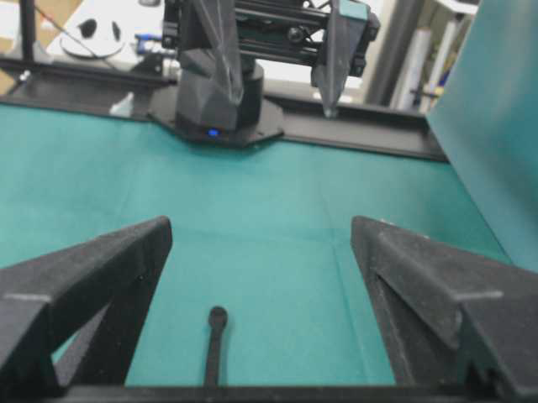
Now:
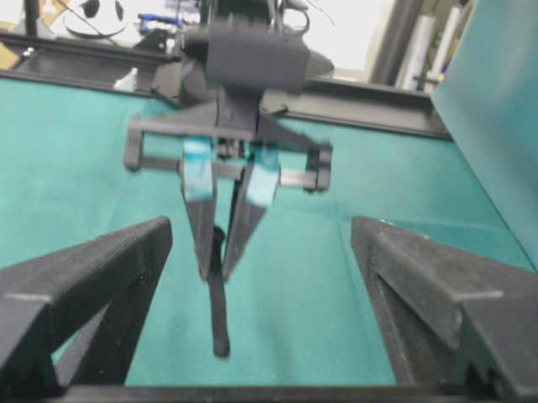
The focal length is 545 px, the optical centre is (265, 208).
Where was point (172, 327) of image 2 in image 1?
[167, 362]
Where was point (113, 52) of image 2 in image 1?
[110, 75]
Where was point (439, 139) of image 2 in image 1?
[434, 161]
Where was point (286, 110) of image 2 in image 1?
[282, 133]
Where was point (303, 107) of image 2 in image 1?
[298, 129]
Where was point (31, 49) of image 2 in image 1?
[27, 73]
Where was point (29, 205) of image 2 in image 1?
[24, 236]
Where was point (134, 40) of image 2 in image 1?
[130, 62]
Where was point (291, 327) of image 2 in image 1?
[286, 359]
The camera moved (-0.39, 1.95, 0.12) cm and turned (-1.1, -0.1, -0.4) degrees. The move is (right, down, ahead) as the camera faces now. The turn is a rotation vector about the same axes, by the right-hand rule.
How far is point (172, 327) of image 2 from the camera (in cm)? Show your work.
Same point in image 1: (167, 362)
Lens distortion: small
Without the rotation = (167, 362) rotated by (1.1, 0.1, 0.4) degrees = (167, 350)
Disparity in y = 350 - 327 = 23 px
Pixels from centre = 350 - 208 = 142 px
Depth = (focal length * move down - pixels from centre * move ahead) / disparity = (545 * 1.95 - 142 * 0.12) / 23 = (1062.75 - 17.04) / 23 = 1045.71 / 23 = 45.5 cm
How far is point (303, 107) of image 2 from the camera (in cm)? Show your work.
Same point in image 1: (298, 129)
Lens distortion: small
Without the rotation = (298, 129) rotated by (1.1, 0.1, 0.4) degrees = (300, 119)
Disparity in y = 119 - 107 = 12 px
Pixels from centre = 119 - 208 = -89 px
Depth = (focal length * move down - pixels from centre * move ahead) / disparity = (545 * 1.95 - (-89) * 0.12) / 12 = (1062.75 - (-10.68)) / 12 = 1073.43 / 12 = 89.5 cm
